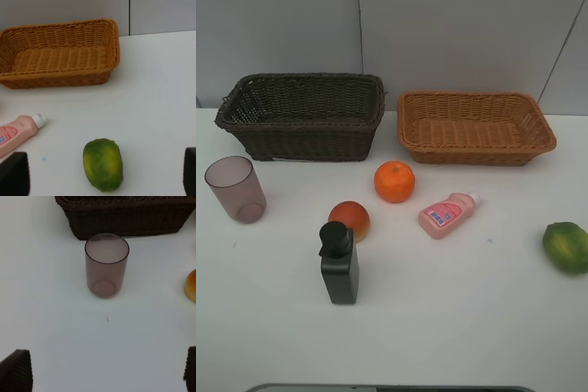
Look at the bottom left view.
| point (193,301) to the cup at (106,263) dist | 0.185 metres |
| point (186,231) to point (152,366) dist | 0.333 metres |
| point (125,203) to point (53,208) dist | 0.214 metres |
